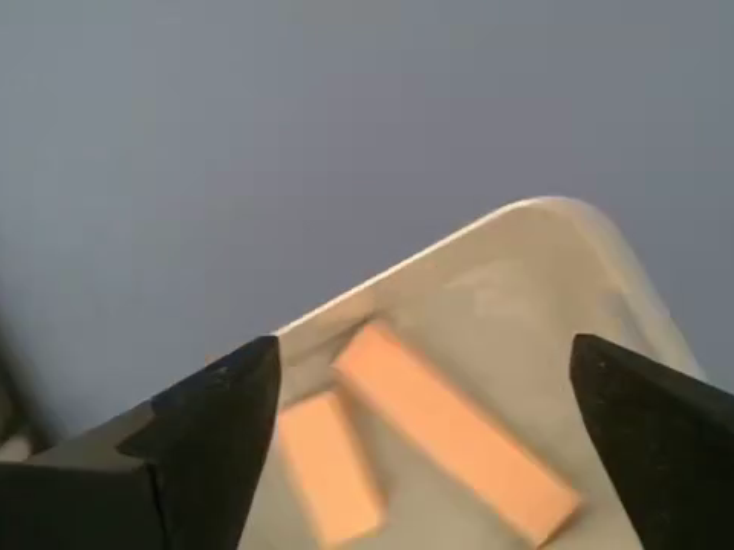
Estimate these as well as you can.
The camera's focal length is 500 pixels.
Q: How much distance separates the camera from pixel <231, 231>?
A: 0.249 meters
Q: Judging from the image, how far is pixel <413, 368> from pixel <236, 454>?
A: 0.143 meters
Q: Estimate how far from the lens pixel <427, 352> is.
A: 0.233 meters
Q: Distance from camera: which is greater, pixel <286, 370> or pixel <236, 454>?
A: pixel <286, 370>
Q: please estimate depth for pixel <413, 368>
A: 0.217 meters
